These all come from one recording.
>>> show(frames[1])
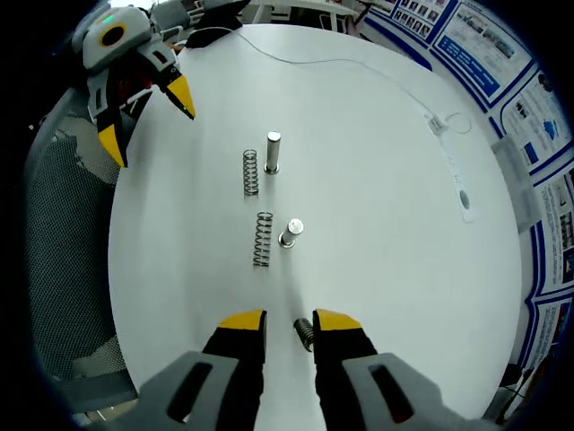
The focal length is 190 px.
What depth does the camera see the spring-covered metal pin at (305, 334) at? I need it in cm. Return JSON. {"result_cm": 14.1}
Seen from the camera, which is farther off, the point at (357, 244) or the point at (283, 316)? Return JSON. {"result": "point at (357, 244)"}
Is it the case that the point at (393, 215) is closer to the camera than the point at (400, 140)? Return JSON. {"result": true}
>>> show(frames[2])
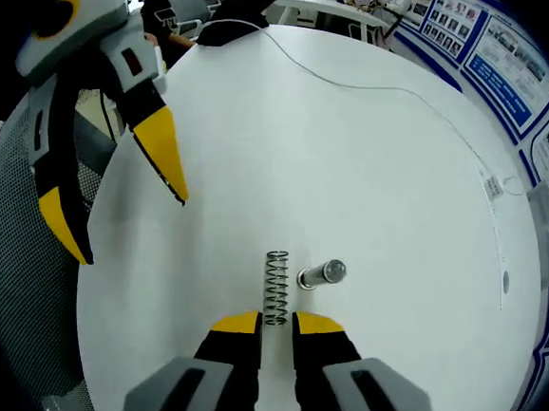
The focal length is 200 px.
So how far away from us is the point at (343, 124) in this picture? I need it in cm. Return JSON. {"result_cm": 21.2}
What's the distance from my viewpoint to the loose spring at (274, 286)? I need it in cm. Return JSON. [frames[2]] {"result_cm": 13.2}
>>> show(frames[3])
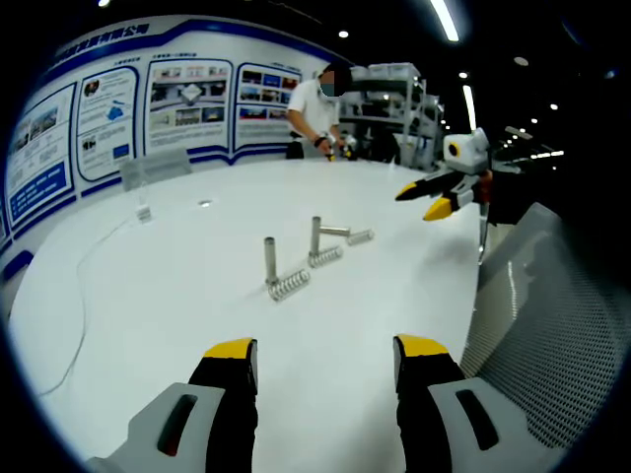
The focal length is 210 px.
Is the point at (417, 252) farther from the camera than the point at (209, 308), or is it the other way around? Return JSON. {"result": "point at (417, 252)"}
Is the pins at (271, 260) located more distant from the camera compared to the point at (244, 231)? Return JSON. {"result": false}
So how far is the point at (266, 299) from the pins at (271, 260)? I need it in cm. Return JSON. {"result_cm": 4.3}
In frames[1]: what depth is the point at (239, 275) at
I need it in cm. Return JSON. {"result_cm": 17.3}
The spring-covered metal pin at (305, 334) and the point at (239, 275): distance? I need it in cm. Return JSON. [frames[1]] {"result_cm": 8.2}
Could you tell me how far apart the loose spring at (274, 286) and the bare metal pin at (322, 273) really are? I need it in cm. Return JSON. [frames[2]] {"result_cm": 5.5}
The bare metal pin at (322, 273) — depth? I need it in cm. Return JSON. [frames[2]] {"result_cm": 8.7}
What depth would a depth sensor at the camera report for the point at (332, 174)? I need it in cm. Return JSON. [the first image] {"result_cm": 21.7}
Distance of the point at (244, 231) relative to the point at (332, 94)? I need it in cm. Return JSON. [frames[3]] {"result_cm": 135.9}
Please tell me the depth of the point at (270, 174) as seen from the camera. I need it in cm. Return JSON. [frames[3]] {"result_cm": 80.3}
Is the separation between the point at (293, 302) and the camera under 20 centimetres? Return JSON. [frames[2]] {"result": true}
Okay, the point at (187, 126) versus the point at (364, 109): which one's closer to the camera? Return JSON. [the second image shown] {"result": "point at (187, 126)"}
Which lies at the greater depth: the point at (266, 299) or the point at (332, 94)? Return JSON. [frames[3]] {"result": "point at (332, 94)"}
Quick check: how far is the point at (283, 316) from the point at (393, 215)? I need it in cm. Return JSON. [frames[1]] {"result_cm": 17.5}
